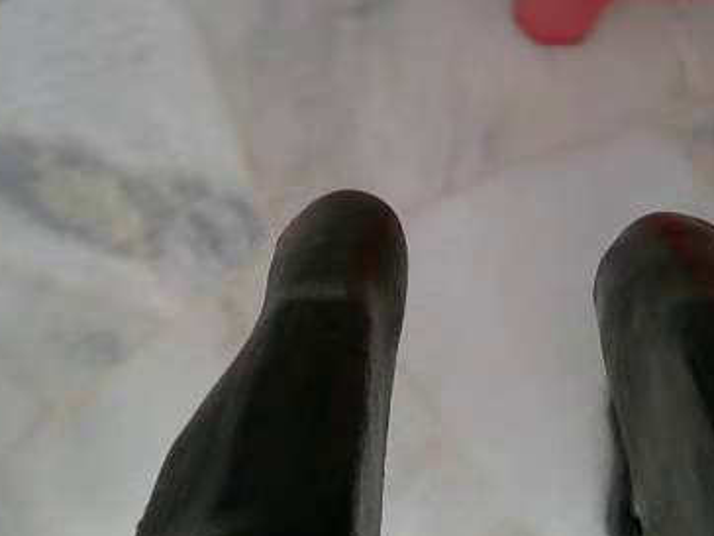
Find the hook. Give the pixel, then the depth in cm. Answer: I don't see the hook anywhere in the frame.
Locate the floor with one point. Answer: (50, 44)
